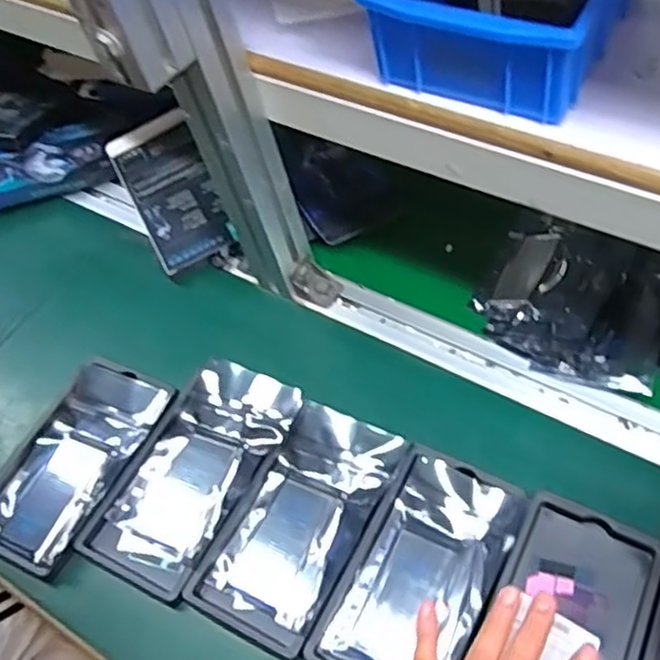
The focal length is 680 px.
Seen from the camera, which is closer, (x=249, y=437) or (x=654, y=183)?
(x=654, y=183)

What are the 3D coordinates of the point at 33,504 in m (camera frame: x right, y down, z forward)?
(-0.221, 0.130, 0.552)

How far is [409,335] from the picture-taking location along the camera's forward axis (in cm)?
58.7

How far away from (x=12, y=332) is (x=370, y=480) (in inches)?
14.61

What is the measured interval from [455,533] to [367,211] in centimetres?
31.3

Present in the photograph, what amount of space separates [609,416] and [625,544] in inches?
4.06

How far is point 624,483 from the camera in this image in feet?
1.62

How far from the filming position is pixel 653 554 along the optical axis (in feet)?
1.43

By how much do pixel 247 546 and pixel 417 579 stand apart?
0.12 metres

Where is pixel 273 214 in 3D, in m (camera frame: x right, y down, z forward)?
(-0.044, -0.094, 0.549)

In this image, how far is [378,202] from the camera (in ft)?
2.13

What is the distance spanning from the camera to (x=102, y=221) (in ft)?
2.34

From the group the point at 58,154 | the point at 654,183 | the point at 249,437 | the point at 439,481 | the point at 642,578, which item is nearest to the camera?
the point at 654,183

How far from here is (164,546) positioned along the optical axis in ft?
1.68

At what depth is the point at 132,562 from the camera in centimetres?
51.8

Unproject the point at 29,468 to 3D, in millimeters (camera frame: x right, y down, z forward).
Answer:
(-232, 106, 571)

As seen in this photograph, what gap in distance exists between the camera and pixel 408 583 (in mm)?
466

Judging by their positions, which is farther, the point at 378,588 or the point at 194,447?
the point at 194,447

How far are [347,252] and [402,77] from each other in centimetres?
27.5

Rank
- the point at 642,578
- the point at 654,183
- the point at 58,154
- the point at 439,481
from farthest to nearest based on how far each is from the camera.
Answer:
the point at 58,154 > the point at 439,481 > the point at 642,578 > the point at 654,183

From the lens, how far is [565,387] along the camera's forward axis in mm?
532

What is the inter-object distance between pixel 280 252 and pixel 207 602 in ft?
0.88

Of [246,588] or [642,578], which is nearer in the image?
[642,578]
